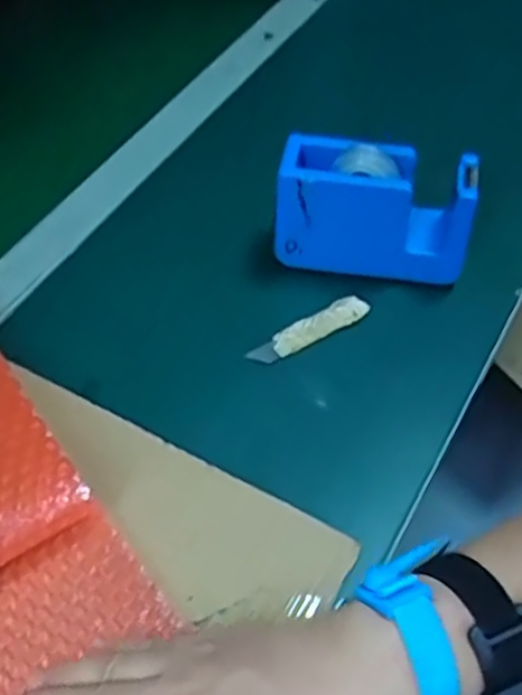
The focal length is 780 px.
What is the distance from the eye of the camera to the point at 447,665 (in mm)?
321

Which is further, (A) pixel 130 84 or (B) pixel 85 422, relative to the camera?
(A) pixel 130 84

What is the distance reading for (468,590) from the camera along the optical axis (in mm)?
340

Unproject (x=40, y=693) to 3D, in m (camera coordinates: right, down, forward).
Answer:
(-0.101, 0.158, 0.348)

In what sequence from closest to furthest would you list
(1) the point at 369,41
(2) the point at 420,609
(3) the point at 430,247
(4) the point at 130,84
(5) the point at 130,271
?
(2) the point at 420,609
(3) the point at 430,247
(5) the point at 130,271
(1) the point at 369,41
(4) the point at 130,84

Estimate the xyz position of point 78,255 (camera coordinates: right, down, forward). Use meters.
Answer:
(-0.130, -0.065, 0.571)

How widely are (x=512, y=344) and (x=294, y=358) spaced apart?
0.661 metres

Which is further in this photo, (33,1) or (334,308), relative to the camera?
(33,1)

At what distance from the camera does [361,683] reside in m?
0.312

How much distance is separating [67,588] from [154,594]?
47 mm

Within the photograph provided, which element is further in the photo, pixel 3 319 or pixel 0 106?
pixel 0 106

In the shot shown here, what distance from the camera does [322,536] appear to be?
1.403ft

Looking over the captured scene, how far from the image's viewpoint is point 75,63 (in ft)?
3.411

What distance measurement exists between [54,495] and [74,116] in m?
0.789

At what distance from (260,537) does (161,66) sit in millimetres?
744

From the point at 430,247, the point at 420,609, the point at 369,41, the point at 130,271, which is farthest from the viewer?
the point at 369,41

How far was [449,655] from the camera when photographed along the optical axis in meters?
0.322

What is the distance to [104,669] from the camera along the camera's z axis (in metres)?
0.349

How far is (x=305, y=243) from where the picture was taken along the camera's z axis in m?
0.535

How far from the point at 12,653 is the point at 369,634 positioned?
182mm

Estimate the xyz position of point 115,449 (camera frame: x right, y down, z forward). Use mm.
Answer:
(-87, 62, 470)

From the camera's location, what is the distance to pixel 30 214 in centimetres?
114.7

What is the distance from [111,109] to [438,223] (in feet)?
2.155
